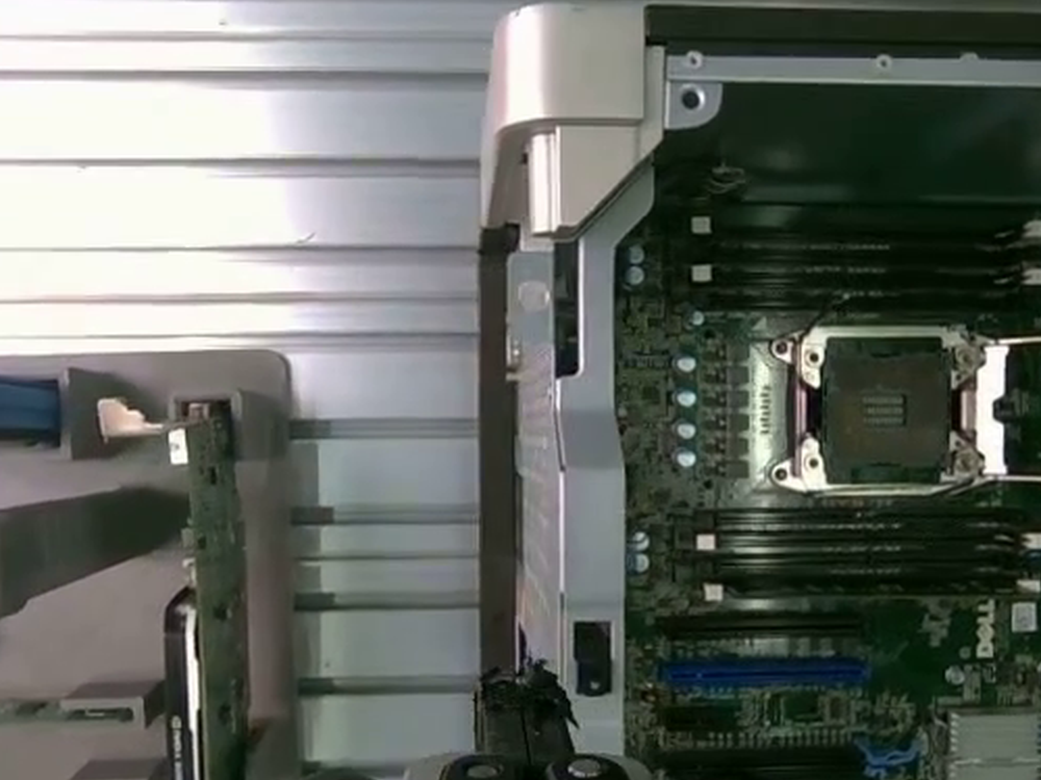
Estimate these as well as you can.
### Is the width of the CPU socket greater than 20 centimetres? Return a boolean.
False

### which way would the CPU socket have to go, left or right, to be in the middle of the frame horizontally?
Left.

